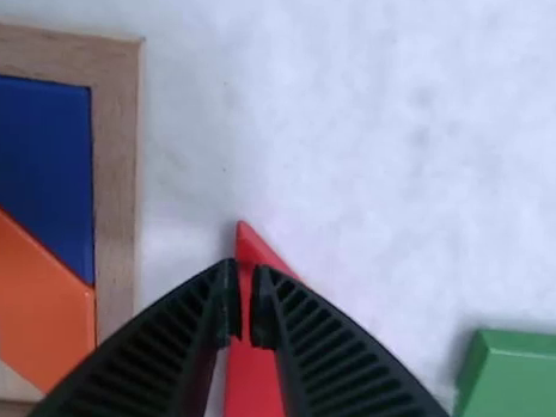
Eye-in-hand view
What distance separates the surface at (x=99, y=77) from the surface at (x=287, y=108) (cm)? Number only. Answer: 4.1
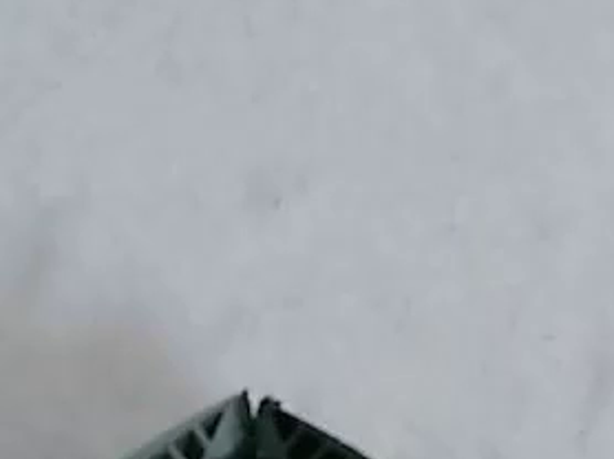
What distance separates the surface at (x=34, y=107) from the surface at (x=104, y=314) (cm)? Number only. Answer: 3.3
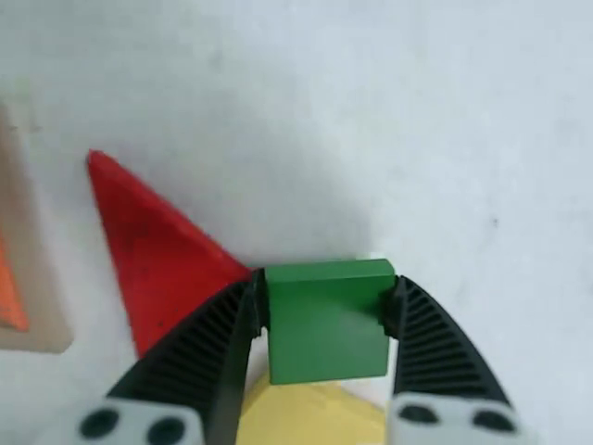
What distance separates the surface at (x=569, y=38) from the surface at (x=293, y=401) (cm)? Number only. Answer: 14.8
